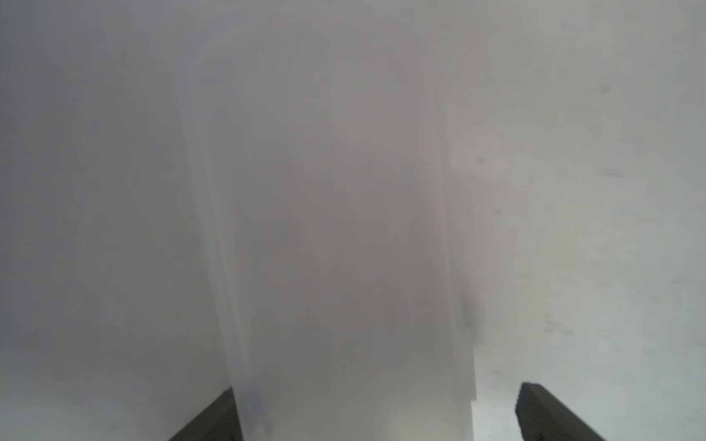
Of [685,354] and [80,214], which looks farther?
[685,354]

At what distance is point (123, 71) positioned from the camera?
0.292ft

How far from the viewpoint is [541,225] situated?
4.57 inches

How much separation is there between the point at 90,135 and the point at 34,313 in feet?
0.176

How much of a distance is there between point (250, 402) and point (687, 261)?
209 millimetres

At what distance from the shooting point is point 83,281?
0.091m

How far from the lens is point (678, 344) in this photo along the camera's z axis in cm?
13.1

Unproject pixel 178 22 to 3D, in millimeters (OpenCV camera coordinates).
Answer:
(-53, -56, 91)

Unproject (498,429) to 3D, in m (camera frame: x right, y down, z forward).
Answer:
(0.065, 0.087, 0.120)

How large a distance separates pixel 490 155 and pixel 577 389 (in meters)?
0.112

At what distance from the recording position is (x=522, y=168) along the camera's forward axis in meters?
0.113

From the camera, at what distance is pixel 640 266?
0.125 meters

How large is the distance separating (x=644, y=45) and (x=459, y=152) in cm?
9.6

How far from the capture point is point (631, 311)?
0.126 meters

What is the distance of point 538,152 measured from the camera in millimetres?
114

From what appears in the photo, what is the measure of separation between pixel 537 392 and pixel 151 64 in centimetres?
14.6

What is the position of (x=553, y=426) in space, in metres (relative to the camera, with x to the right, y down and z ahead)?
(0.050, 0.048, 0.066)

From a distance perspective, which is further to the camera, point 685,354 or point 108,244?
point 685,354

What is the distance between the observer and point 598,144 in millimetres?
117

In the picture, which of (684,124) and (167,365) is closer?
(167,365)

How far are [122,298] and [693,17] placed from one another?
25.1cm
